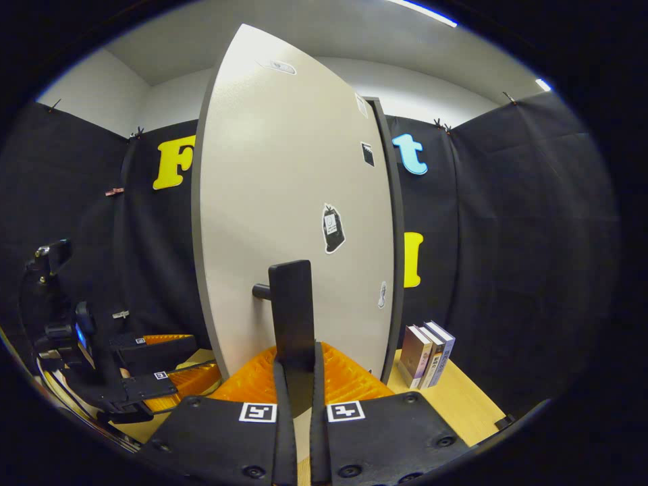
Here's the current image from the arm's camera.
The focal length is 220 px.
Could you estimate how far the spot at (459, 186) is from the camera? [centimeters] Leave out the unit. -> 102.1
Compute the depth of the spot at (295, 125) in camera coordinates. [centimeters] Leave out the unit. -> 17.0
What's the depth of the spot at (458, 376) in this frame? [centimeters] Leave out the unit. -> 51.9
Could you figure out which of the spot at (477, 204) and the spot at (314, 213) is farther away? -> spot at (477, 204)
Tell me how far into the scene the spot at (138, 319) sits, measured from the camera. [centimeters] Leave out the unit. -> 75.3
